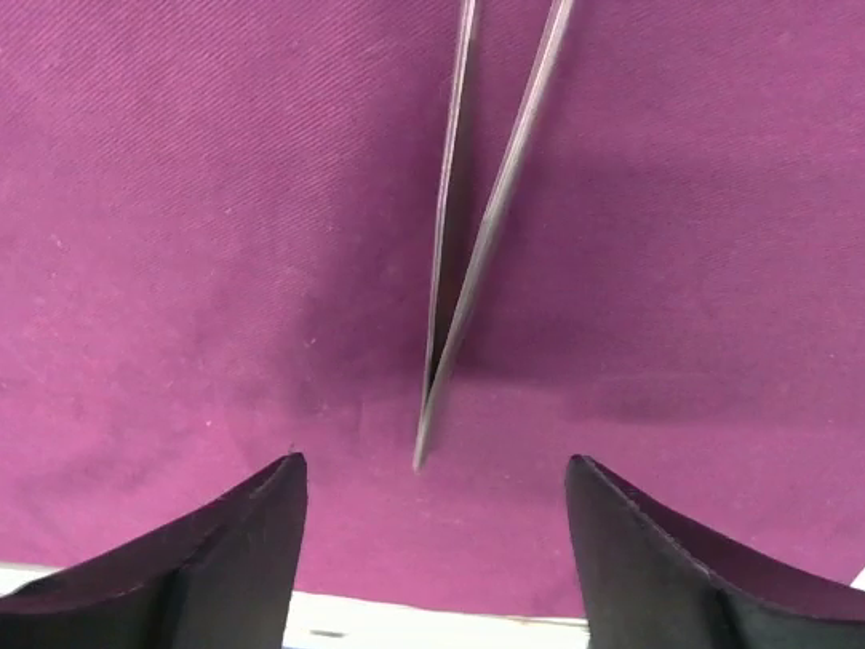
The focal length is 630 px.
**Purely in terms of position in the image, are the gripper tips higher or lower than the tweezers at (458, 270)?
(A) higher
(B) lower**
(B) lower

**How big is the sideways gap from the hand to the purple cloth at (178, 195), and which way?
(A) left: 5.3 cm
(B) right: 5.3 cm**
(A) left: 5.3 cm

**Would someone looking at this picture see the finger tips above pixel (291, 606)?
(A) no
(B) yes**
(B) yes

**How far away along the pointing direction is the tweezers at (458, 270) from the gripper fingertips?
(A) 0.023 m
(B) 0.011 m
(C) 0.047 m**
(A) 0.023 m

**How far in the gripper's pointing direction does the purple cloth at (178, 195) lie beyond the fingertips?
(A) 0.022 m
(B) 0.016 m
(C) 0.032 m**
(C) 0.032 m

